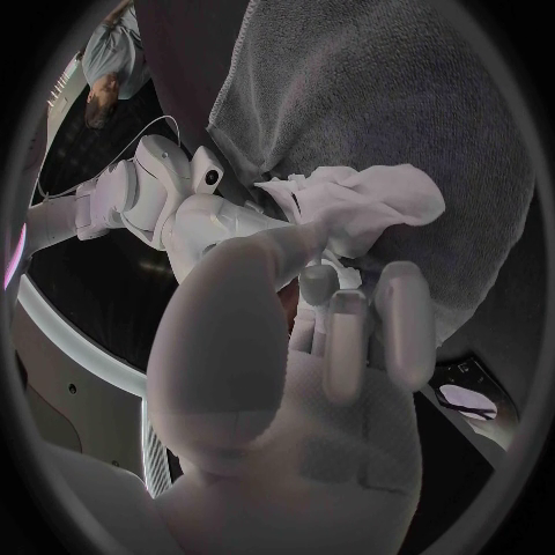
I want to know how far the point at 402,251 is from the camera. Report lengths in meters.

Approx. 0.090 meters

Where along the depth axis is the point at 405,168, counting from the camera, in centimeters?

Approx. 5.0 centimeters

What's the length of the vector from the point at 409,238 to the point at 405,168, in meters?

Approx. 0.042 meters

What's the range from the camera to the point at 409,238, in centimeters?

Approx. 7.8 centimeters

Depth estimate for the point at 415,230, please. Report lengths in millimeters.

Approx. 71 millimeters

